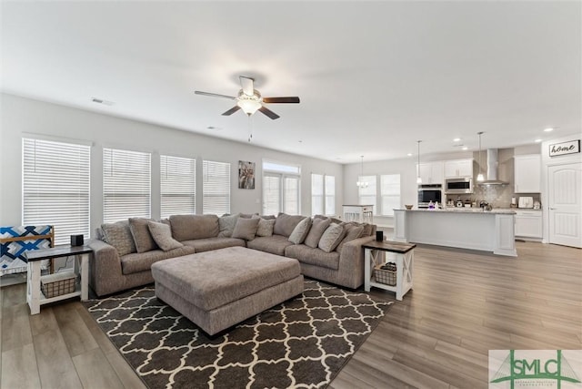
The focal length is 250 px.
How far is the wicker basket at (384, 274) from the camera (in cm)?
334.2
